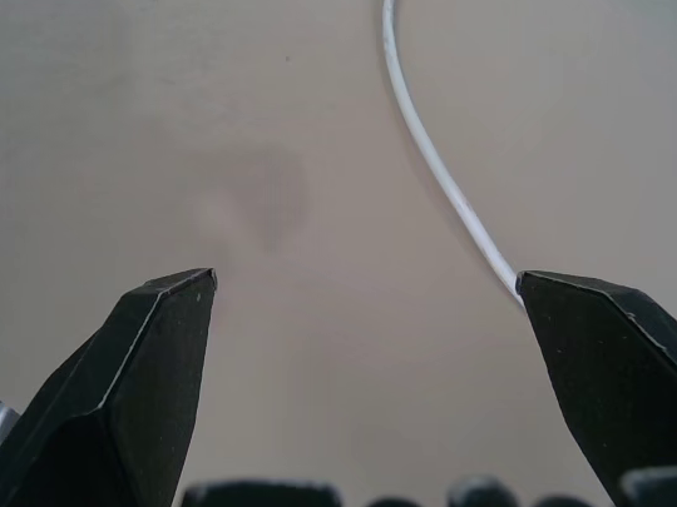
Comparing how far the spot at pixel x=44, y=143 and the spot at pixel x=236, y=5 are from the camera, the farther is the spot at pixel x=236, y=5.
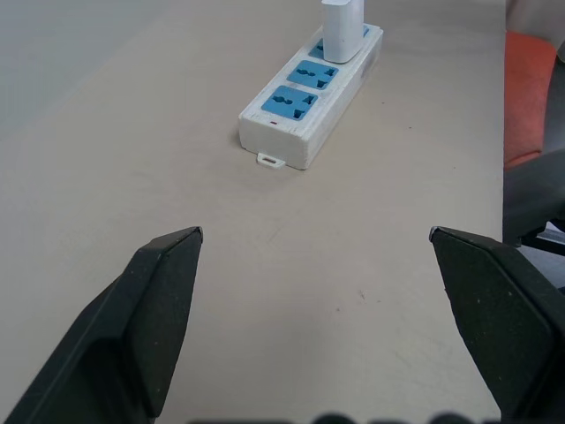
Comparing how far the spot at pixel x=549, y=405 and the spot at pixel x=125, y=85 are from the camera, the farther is the spot at pixel x=125, y=85.
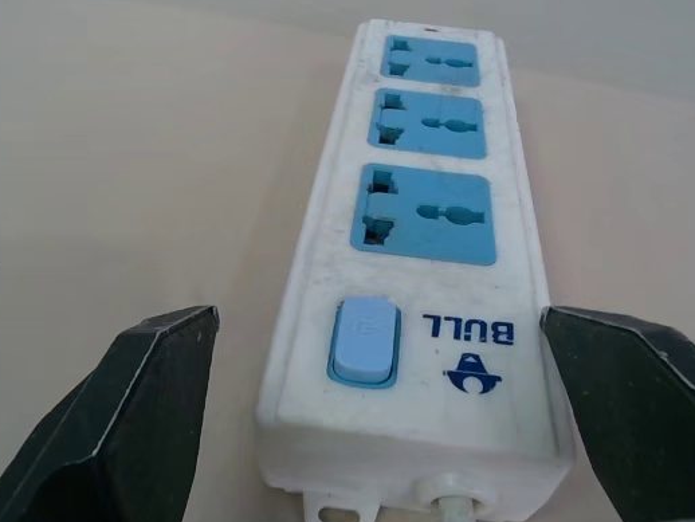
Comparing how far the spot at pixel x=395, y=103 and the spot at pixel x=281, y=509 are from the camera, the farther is the spot at pixel x=395, y=103.
